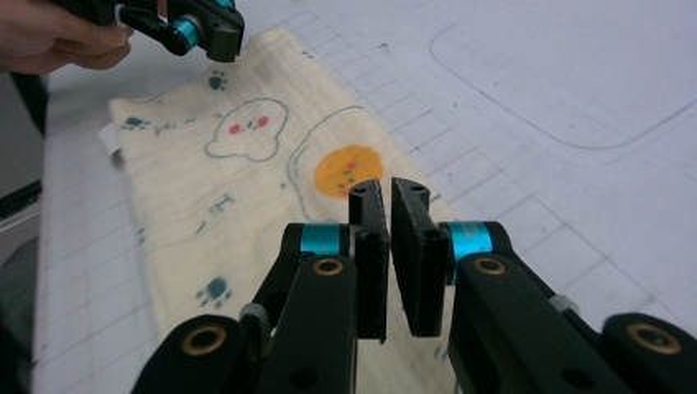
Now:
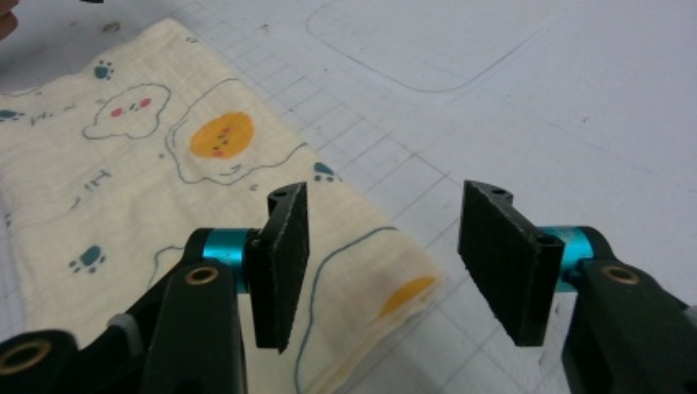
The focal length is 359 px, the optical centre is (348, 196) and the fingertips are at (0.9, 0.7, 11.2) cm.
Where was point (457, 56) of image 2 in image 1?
[614, 106]
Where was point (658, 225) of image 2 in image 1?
out of view
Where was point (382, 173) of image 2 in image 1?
[526, 242]
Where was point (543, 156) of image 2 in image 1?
out of view
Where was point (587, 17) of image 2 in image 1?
out of view
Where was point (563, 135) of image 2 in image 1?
out of view
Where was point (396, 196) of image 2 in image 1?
[545, 273]
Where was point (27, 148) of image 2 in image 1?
[154, 160]
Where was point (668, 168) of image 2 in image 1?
out of view
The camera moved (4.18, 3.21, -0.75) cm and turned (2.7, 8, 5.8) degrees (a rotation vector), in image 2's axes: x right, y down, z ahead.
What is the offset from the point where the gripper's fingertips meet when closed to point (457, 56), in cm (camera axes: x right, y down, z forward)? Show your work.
Match in image 1: (614, 106)
Lens distortion: small
Corrected for the turn = (614, 106) rotated by (-2.7, -8, -5.8) degrees = (533, 109)
Disparity in x = 533 − 457 = 76 px
Pixels from centre = 533 − 348 = 185 px
Depth = (focal length × move right − pixels from centre × move ahead) / disparity = (359 × 4.18 − 185 × (-0.75)) / 76 = (1500.62 − (-138.75)) / 76 = 1639.37 / 76 = 21.6 cm
Right of the camera ≈ 6.7 cm
Down from the camera ≈ -8.5 cm
Offset = (right, down, depth) − fingertips = (6.7, -8.5, 21.6) − (0.9, 0.7, 11.2) = (5.8, -9.2, 10.4) cm
Between the fingers? no
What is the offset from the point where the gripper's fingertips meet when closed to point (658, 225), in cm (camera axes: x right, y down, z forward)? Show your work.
Match in image 1: out of view, so can't triangulate
Estimated depth ≈ 13.5 cm
Right of the camera = (x − centre x) × depth / focal length = (658 − 348) × 13.5 / 359 = 11.7 cm
Down from the camera = (y − centre y) × depth / focal length = (225 − 196) × 13.5 / 359 = 1.1 cm
Offset = (right, down, depth) − fingertips = (11.7, 1.1, 13.5) − (0.9, 0.7, 11.2) = (10.8, 0.4, 2.3) cm
Between the fingers? no
